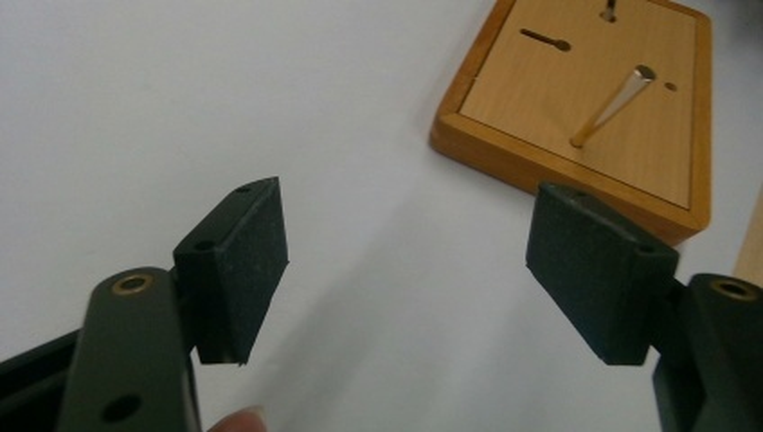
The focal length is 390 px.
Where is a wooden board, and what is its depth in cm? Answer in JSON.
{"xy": [528, 90], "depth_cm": 18.3}
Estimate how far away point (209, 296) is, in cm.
7.3
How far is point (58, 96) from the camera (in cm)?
17.8
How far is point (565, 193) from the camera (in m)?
0.097
